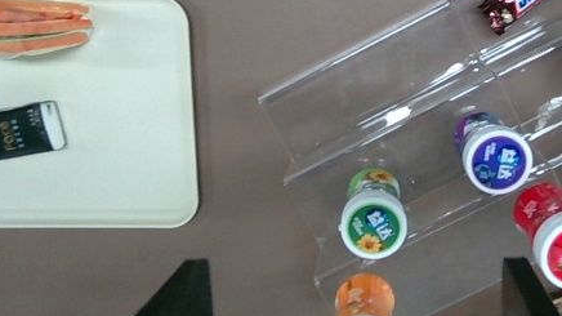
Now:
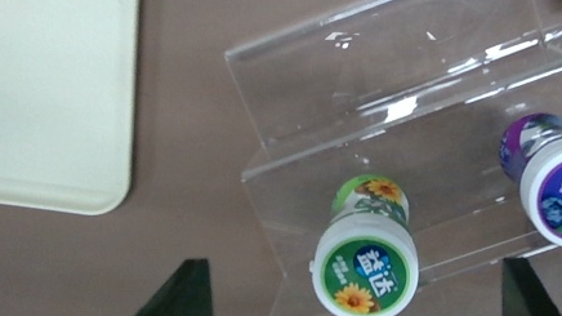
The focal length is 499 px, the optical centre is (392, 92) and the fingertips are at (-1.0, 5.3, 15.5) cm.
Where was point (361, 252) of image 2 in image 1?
[369, 213]
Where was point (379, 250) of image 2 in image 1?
[380, 210]
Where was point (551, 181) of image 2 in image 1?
[477, 154]
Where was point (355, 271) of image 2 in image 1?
[367, 226]
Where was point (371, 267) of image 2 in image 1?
[377, 222]
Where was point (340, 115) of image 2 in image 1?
[344, 131]
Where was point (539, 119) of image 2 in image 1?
[476, 116]
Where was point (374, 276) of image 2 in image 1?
[379, 227]
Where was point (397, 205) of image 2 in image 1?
[390, 185]
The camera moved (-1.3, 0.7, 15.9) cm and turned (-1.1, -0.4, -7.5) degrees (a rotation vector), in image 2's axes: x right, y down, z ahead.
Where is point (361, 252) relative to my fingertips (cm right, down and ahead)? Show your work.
In image 1: (369, 213)
Lens distortion: small
Without the rotation = (369, 213) rotated by (1.1, 0.4, 7.5) degrees = (358, 199)
Shift in y = 199 - 252 = -53 px
Pixels from centre = 199 - 92 = 107 px
Depth = (focal length * move down - pixels from centre * move ahead) / shift = (499 * 0.7 - 107 * 15.9) / (-53) = (349.3 - 1701.3) / (-53) = -1352 / (-53) = 25.5 cm
Right of the camera = (x - centre x) * depth / focal length = (361 - 392) * 25.5 / 499 = -1.6 cm
Down from the camera = (y - centre y) * depth / focal length = (252 - 92) * 25.5 / 499 = 8.2 cm
Offset = (right, down, depth) - fingertips = (-1.6, 8.2, 25.5) - (-1.0, 5.3, 15.5) = (-0.6, 2.9, 10.0) cm
Between the fingers? no
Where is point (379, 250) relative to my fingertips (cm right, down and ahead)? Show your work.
In image 1: (380, 210)
Lens distortion: small
Without the rotation = (380, 210) rotated by (1.1, 0.4, 7.5) degrees = (369, 198)
Shift in y = 198 - 250 = -52 px
Pixels from centre = 198 - 92 = 106 px
Depth = (focal length * move down - pixels from centre * move ahead) / shift = (499 * 0.7 - 106 * 15.9) / (-52) = (349.3 - 1685.4) / (-52) = -1336.1 / (-52) = 25.7 cm
Right of the camera = (x - centre x) * depth / focal length = (379 - 392) * 25.7 / 499 = -0.7 cm
Down from the camera = (y - centre y) * depth / focal length = (250 - 92) * 25.7 / 499 = 8.1 cm
Offset = (right, down, depth) - fingertips = (-0.7, 8.1, 25.7) - (-1.0, 5.3, 15.5) = (0.3, 2.8, 10.2) cm
Between the fingers? no
